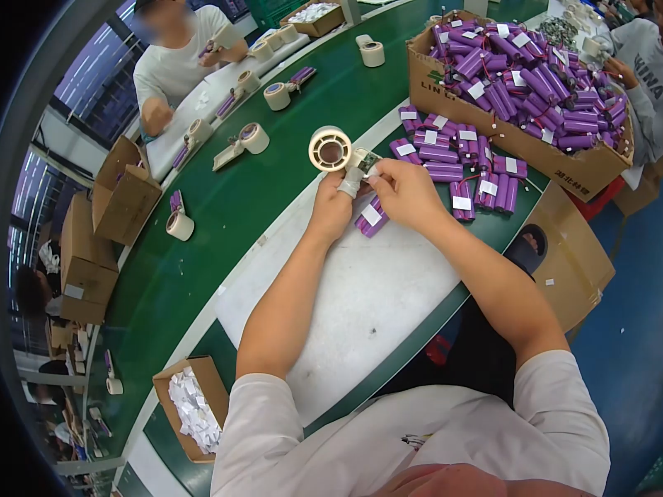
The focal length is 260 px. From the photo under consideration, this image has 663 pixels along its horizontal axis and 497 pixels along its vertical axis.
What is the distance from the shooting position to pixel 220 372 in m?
0.43

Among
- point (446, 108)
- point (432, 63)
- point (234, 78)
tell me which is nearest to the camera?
point (432, 63)

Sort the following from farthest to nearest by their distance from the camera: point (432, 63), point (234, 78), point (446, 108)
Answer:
1. point (234, 78)
2. point (446, 108)
3. point (432, 63)

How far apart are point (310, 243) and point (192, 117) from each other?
0.63 metres

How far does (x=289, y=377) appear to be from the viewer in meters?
0.40

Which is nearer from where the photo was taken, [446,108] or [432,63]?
[432,63]

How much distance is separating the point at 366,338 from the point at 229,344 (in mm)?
263

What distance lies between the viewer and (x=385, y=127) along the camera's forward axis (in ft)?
1.49

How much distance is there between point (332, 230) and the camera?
1.184 ft

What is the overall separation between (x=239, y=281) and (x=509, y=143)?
1.805 feet

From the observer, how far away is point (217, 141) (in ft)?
2.04

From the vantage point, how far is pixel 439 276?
1.151 feet

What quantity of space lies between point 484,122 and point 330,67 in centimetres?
45.1

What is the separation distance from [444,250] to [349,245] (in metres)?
0.16

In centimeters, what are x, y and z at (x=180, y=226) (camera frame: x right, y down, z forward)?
(-34.9, -4.7, 50.8)

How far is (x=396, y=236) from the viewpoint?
38.6 centimetres

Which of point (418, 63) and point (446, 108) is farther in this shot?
point (446, 108)

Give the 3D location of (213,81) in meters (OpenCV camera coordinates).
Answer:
(-0.448, -0.578, 0.688)

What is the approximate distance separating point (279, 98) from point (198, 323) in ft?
1.75

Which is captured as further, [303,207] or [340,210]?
[303,207]

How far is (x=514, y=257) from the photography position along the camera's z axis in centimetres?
63.7

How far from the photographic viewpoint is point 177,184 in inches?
24.29

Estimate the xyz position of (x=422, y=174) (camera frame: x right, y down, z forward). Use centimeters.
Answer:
(11.0, -9.2, 29.0)
